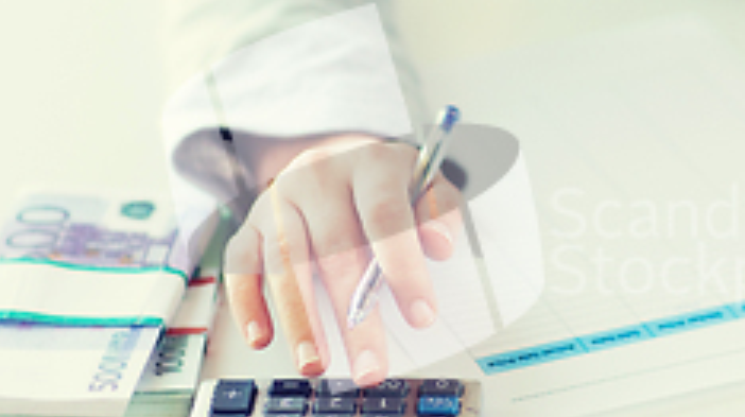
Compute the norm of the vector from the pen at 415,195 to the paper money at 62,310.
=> 14.1 centimeters
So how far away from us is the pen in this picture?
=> 70.7 centimeters
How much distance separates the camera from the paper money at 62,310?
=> 66.4 centimeters
